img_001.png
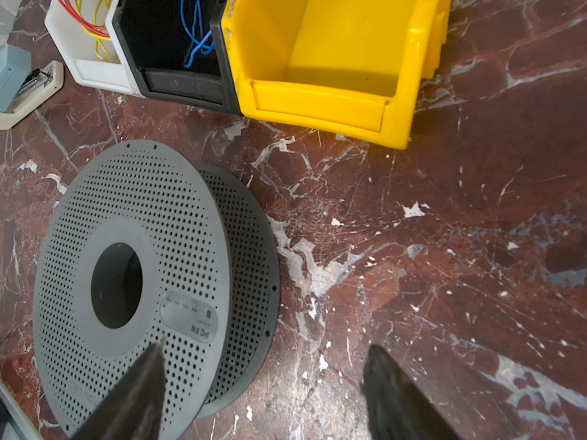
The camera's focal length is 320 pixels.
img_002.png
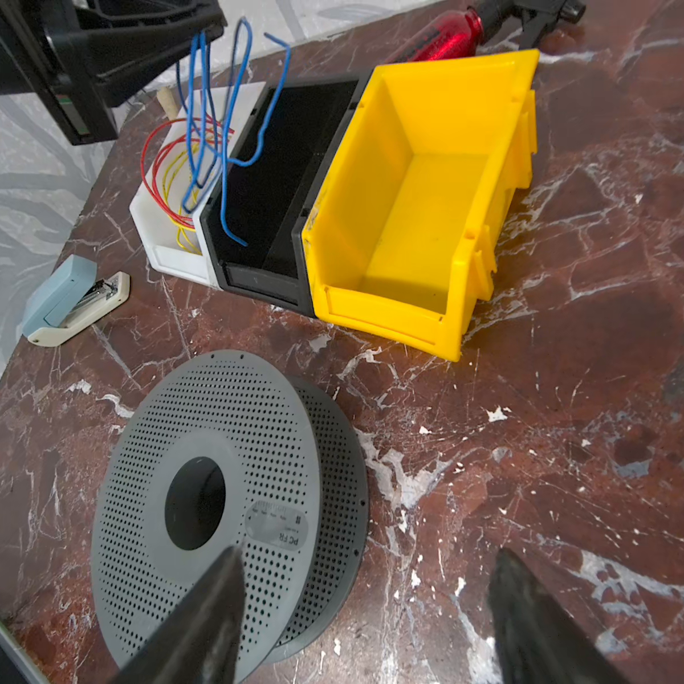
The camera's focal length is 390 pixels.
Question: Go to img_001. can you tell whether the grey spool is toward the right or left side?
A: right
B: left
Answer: B

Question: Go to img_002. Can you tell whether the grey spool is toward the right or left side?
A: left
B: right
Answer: A

